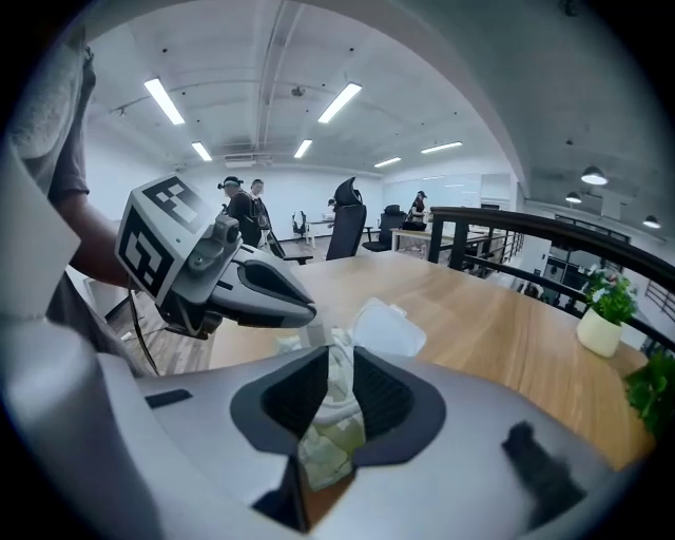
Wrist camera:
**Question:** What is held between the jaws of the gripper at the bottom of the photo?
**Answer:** A crumpled whitish wipe

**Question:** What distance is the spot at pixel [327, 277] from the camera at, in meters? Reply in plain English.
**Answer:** Estimated at 0.54 m.

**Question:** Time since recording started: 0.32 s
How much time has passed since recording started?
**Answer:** 0.32 s

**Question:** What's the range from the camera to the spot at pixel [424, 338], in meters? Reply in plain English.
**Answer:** 0.13 m or so.

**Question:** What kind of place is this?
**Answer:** It is a bright, open office-like room with a wooden table, chairs and ceiling lights.

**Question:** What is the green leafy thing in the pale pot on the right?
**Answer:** A potted plant

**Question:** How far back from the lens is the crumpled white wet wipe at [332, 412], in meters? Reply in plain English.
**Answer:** Estimated at 0.10 m.

